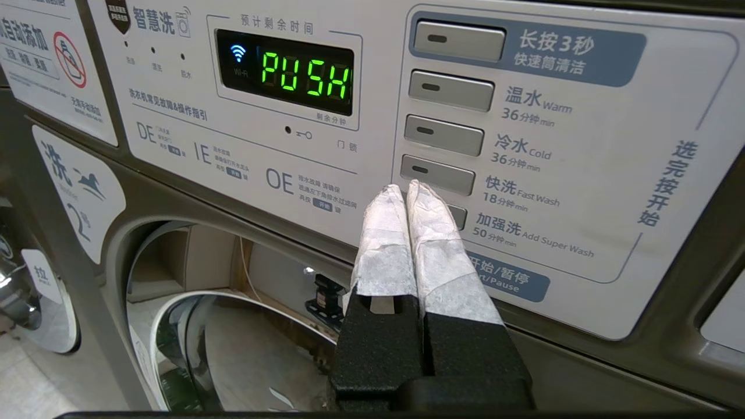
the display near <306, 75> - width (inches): 1.1
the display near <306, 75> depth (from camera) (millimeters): 166
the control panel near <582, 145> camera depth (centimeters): 12.6
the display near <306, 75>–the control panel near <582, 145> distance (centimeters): 11.5
